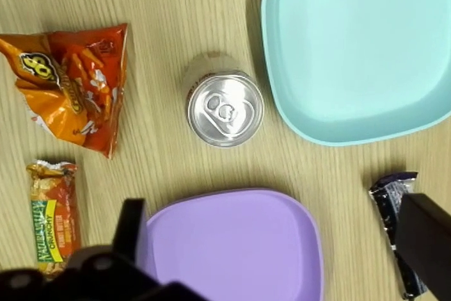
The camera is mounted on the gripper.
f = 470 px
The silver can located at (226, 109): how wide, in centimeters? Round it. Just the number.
5
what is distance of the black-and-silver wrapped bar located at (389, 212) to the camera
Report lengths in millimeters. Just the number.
462
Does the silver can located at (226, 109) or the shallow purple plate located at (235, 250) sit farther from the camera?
shallow purple plate
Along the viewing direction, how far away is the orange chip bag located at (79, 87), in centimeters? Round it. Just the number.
37
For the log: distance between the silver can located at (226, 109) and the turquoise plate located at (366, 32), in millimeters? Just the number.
179
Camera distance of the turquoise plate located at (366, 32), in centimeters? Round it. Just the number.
42
